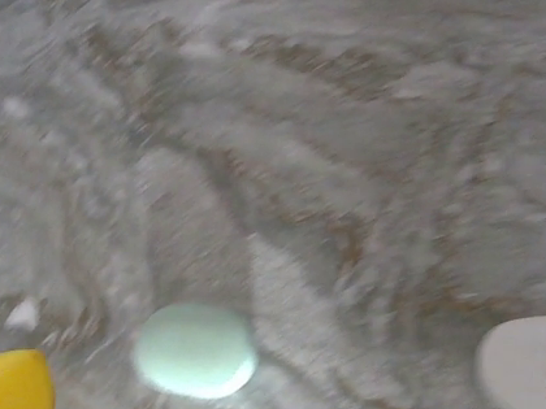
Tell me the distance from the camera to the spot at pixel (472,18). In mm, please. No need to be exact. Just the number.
338
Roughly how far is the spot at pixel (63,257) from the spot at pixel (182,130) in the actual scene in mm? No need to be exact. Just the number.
113
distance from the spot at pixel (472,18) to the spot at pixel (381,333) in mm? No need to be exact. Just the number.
226
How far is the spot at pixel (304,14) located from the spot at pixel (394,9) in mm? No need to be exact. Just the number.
67
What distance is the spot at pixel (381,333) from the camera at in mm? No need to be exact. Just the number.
256
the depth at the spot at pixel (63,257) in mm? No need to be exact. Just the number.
326
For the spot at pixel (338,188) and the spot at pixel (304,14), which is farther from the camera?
spot at pixel (304,14)
